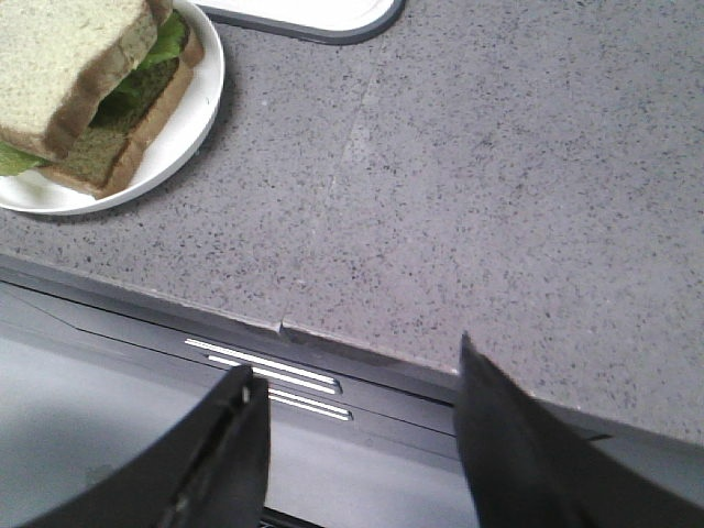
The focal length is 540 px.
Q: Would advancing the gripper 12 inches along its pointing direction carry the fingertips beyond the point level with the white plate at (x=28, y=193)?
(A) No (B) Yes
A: (B)
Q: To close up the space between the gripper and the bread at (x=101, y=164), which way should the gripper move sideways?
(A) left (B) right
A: (A)
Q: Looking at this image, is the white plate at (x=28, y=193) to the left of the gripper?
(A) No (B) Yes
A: (B)
